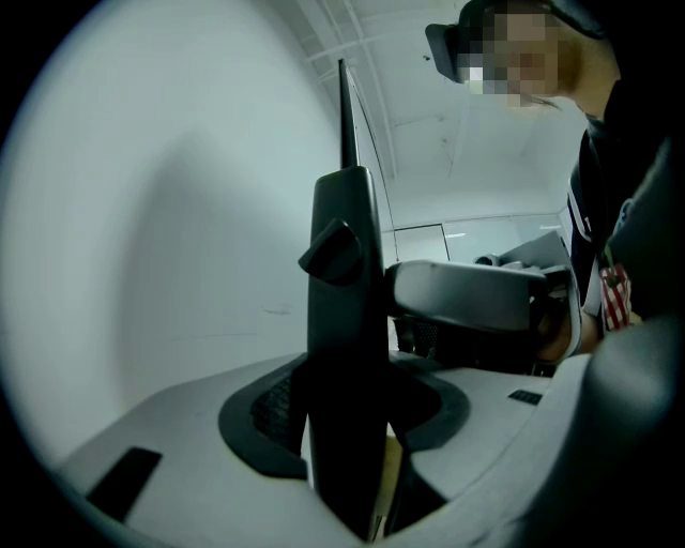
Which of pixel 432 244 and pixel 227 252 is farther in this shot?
pixel 432 244

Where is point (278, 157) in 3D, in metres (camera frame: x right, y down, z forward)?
(-0.243, -0.443, 0.519)

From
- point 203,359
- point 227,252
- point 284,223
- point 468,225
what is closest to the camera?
point 203,359

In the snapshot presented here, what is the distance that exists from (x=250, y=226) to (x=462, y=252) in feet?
8.236

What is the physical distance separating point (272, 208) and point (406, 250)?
7.236 feet

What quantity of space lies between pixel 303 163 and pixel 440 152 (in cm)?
260.0

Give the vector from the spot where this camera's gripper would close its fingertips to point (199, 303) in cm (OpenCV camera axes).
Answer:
(-30.8, 1.0, 16.2)

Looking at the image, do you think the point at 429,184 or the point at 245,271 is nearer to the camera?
the point at 245,271

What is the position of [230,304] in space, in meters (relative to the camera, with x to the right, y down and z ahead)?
(-0.262, 0.074, 0.333)

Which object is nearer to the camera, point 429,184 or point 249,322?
point 249,322

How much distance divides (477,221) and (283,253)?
9.005 feet

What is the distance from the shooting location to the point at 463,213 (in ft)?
6.708

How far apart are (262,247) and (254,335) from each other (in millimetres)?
244

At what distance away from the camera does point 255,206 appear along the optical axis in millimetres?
420

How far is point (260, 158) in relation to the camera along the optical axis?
17.19 inches

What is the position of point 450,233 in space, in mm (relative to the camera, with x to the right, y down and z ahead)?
(1572, -576, 2069)

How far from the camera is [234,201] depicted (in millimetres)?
363

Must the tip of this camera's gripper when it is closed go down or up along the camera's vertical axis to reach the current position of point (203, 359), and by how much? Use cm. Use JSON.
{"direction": "down", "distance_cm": 12.4}

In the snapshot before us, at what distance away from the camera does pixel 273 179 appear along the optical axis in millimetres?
492

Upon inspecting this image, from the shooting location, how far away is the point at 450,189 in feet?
7.089

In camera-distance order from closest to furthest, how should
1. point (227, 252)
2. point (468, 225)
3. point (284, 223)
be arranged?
point (227, 252) < point (284, 223) < point (468, 225)

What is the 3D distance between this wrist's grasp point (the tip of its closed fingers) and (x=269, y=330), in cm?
39.3

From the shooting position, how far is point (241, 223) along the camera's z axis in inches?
14.95

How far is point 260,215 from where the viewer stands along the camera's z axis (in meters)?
0.438

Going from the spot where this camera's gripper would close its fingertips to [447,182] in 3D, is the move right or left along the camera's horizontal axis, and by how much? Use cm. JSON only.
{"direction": "right", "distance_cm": 173.3}

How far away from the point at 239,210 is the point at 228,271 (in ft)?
0.553

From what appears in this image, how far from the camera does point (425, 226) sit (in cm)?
225.7
